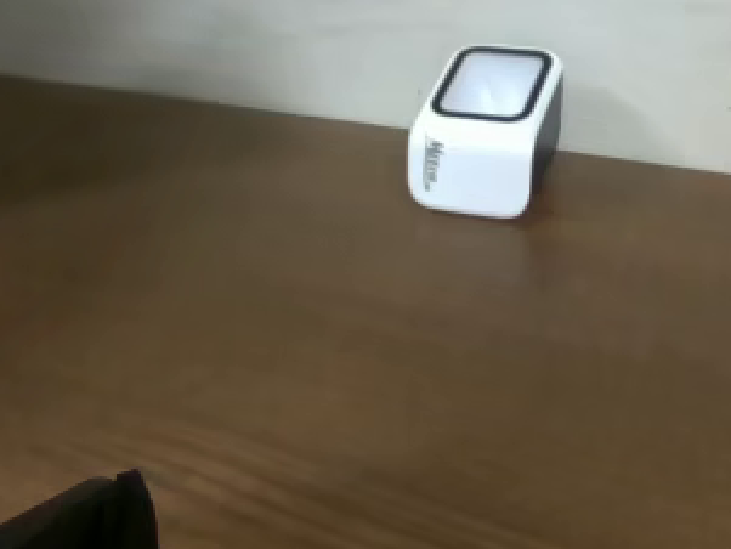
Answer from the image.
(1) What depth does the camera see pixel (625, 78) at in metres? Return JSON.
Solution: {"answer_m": 0.583}
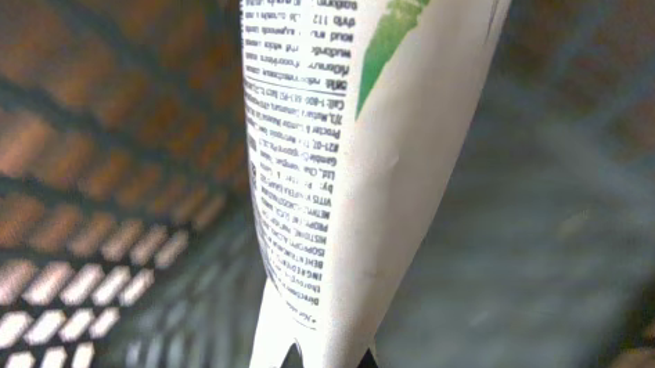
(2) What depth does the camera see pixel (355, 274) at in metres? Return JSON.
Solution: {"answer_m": 0.073}
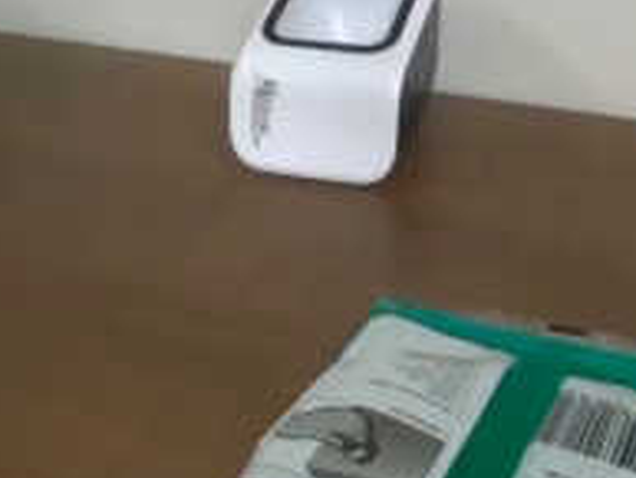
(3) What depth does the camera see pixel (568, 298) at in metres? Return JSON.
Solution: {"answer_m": 0.453}
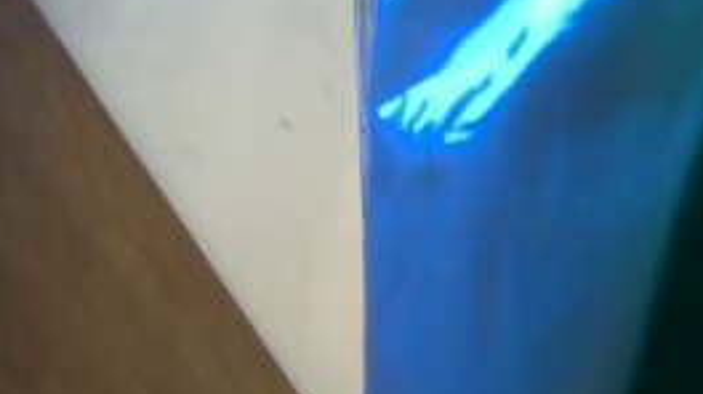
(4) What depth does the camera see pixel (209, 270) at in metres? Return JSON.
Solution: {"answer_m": 0.326}
